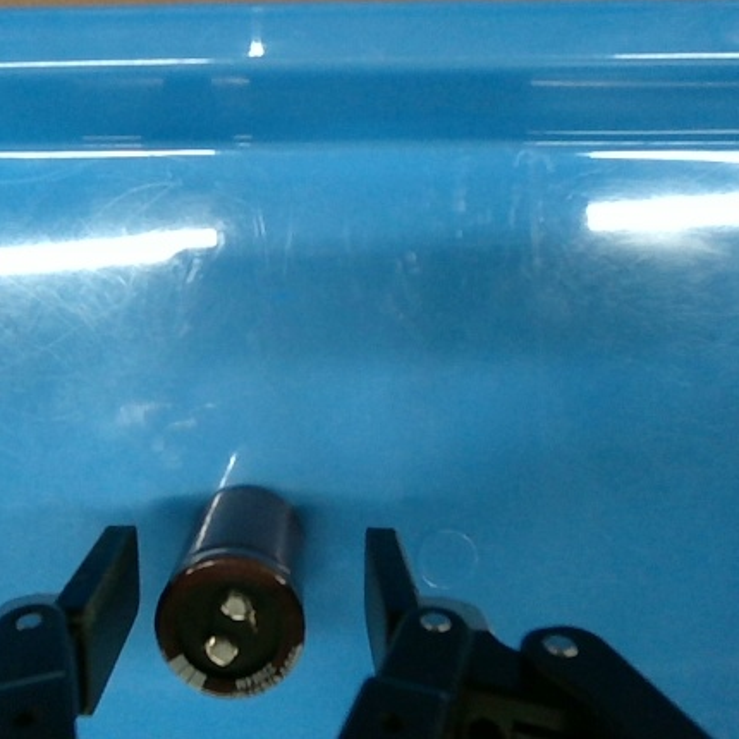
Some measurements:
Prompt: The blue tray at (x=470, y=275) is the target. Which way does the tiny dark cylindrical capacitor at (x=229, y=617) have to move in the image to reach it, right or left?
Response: right

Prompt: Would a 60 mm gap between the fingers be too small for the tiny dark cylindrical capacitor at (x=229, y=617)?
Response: nope

